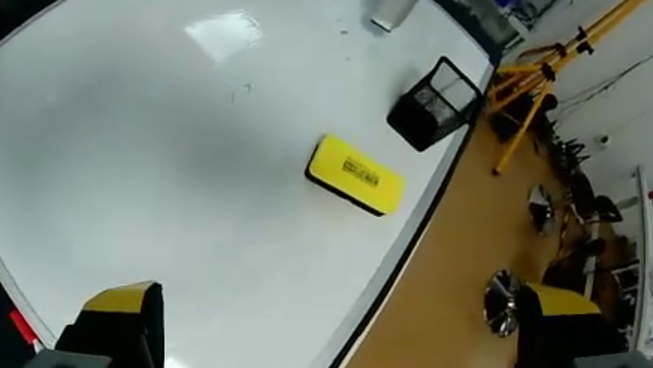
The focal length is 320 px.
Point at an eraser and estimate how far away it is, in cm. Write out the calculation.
Pixel: (356, 174)
Edges: (312, 152), (400, 200)
Apparent size = √((400 − 312)² + (200 − 152)²) = 100 px
Real size ≈ 11.7 cm
Distance = focal length × real size / apparent size = 320 × 11.7 / 100 = 37.4 cm
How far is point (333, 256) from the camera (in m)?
0.327
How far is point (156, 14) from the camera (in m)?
0.343
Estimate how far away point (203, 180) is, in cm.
29.8
